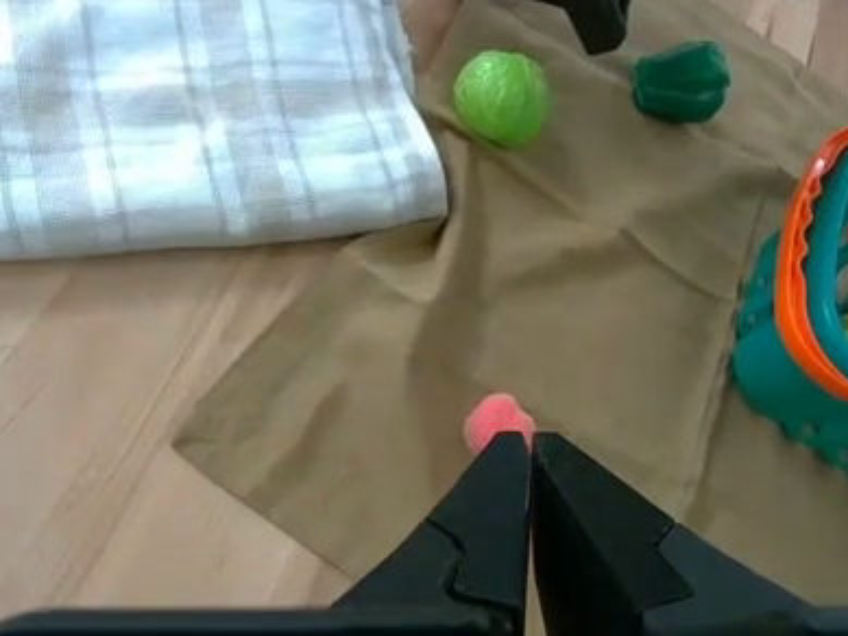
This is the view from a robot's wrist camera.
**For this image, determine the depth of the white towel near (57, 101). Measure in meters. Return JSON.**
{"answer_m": 0.292}

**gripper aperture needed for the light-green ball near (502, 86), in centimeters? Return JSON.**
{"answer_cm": 4.9}

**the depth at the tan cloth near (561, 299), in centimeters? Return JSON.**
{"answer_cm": 37.3}

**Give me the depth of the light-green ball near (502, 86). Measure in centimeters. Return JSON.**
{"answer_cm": 35.8}

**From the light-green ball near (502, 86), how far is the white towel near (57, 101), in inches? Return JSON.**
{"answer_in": 7.9}

